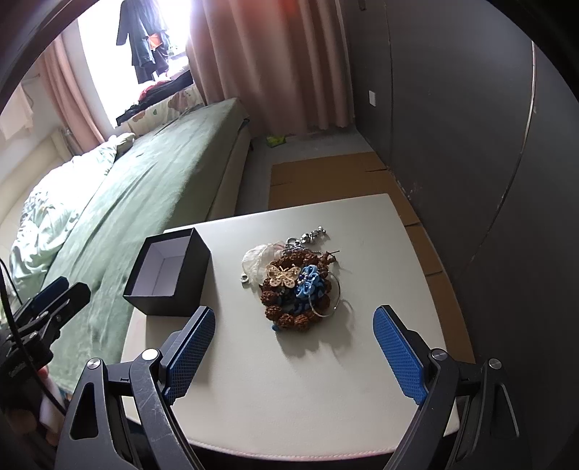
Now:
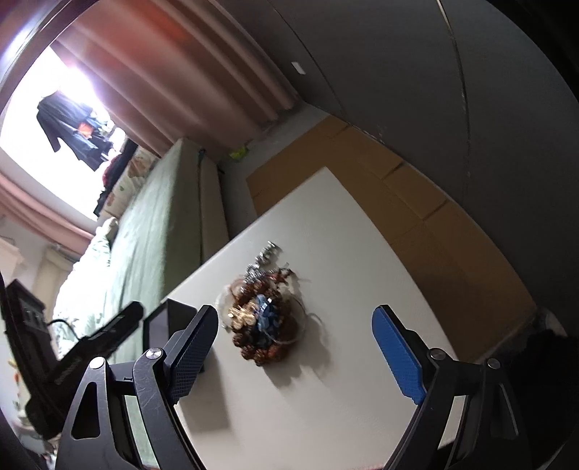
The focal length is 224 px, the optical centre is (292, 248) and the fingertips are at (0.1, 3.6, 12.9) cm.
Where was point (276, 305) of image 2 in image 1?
[323, 279]
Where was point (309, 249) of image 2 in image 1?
[355, 248]
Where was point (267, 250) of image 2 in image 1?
[316, 233]
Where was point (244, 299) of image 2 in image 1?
[286, 263]
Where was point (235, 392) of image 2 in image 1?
[233, 348]
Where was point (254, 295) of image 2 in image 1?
[301, 263]
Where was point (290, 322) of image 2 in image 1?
[324, 300]
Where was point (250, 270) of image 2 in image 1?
[292, 242]
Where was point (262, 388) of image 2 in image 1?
[270, 353]
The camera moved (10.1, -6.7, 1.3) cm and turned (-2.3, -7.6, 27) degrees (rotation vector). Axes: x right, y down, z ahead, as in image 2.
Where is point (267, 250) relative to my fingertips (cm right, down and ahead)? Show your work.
Match in image 1: (316, 233)
Lens distortion: small
With the camera's turn undone = (316, 233) rotated by (2.3, 7.6, -27) degrees = (334, 207)
Parallax in x = 334 - 267 = 67 px
Pixels from centre = 334 - 292 = 42 px
Depth = (focal length * move right - pixels from centre * move ahead) / parallax = (224 * 10.1 - 42 * 1.3) / 67 = (2262.4 - 54.6) / 67 = 2207.8 / 67 = 33.0 cm
Right of the camera = (x - centre x) * depth / focal length = (267 - 292) * 33.0 / 224 = -3.7 cm
Down from the camera = (y - centre y) * depth / focal length = (250 - 248) * 33.0 / 224 = 0.3 cm
Offset = (right, down, depth) - fingertips = (-3.7, 0.3, 33.0) - (0.1, 3.6, 12.9) = (-3.8, -3.3, 20.1) cm
Between the fingers? no
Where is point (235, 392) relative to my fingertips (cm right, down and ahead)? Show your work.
Match in image 1: (233, 348)
Lens distortion: too large to triangulate
Depth by eye: about 25.7 cm
Right of the camera: about -8.0 cm
Down from the camera: about 20.0 cm
Offset = (right, down, depth) - fingertips = (-8.0, 20.0, 25.7) - (0.1, 3.6, 12.9) = (-8.1, 16.4, 12.8) cm
Between the fingers? no
